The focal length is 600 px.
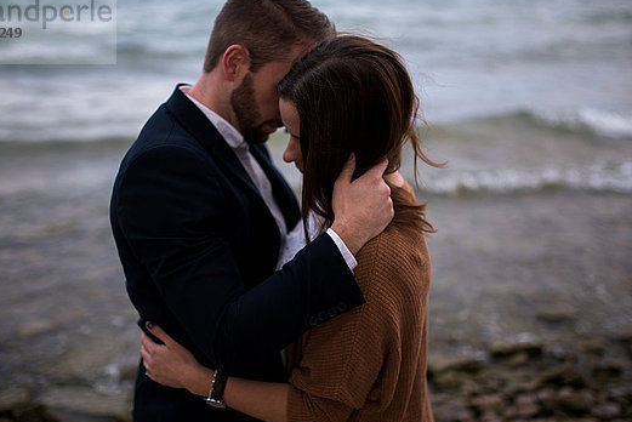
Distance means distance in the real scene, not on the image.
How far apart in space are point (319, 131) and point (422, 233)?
0.45m

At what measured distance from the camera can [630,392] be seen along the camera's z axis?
389 cm

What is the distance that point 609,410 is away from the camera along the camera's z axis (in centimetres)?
373

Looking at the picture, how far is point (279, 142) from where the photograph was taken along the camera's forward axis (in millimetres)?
10390

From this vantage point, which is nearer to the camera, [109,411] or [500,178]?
[109,411]

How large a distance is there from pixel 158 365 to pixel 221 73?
990 mm

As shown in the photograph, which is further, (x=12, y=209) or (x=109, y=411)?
(x=12, y=209)

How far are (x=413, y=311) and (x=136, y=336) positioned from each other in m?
3.52

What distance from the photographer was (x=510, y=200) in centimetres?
761

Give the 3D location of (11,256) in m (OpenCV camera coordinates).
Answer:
(-3.03, 0.45, 5.92)

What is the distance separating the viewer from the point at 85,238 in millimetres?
6373

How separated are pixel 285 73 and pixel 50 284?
14.0 ft

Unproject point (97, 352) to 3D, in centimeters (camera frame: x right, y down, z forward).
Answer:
(-164, 106, 449)

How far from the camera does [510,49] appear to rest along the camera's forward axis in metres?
18.4

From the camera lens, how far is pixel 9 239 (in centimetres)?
629

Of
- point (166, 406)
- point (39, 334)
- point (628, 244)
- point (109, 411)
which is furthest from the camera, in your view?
point (628, 244)

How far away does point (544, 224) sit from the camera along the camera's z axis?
6764 mm

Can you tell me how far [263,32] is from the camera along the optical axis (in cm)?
203

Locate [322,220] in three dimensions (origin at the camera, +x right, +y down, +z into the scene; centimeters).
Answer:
(2, 3, 186)

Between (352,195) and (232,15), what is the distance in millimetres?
873

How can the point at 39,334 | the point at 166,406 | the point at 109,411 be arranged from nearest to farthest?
the point at 166,406 < the point at 109,411 < the point at 39,334

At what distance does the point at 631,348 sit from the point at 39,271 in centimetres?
507

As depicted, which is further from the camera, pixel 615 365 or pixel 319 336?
pixel 615 365
